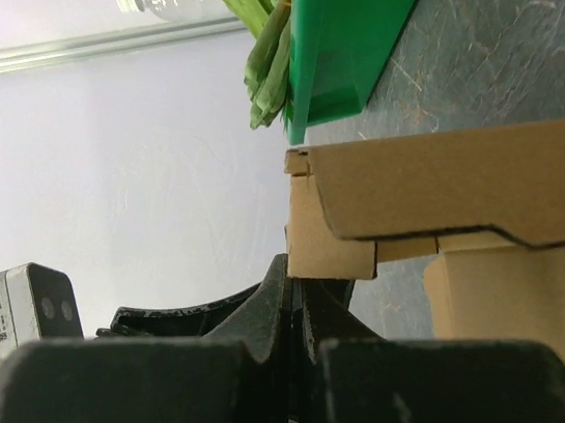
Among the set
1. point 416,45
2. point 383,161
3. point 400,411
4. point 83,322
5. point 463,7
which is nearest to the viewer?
point 400,411

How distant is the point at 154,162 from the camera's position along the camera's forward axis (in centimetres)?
77.1

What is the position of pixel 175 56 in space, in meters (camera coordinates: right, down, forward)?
(-0.208, -0.303, 0.801)

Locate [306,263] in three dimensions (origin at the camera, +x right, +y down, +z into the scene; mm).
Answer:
(6, 14, 107)

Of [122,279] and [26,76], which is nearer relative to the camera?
[122,279]

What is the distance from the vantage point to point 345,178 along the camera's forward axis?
0.286 feet

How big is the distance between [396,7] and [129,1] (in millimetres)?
375

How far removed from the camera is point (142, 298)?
73.6cm

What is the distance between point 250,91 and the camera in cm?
24.3

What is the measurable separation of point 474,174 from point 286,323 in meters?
0.051

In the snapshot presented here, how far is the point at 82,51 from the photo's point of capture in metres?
0.784

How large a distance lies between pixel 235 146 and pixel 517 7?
2.211ft

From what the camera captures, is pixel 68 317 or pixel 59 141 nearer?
pixel 68 317

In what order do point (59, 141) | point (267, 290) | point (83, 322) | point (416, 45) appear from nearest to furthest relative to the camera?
point (267, 290)
point (416, 45)
point (83, 322)
point (59, 141)

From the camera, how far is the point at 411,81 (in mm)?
215

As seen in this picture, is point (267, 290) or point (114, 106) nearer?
point (267, 290)

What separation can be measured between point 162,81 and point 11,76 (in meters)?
0.287

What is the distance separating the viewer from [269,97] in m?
0.219

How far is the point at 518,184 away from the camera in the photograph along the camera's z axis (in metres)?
0.080

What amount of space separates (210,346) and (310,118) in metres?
0.256

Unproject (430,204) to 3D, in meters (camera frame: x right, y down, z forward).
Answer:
(0.030, -0.001, 0.080)

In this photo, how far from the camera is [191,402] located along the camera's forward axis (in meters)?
0.031

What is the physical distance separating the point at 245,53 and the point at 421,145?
77.8 centimetres
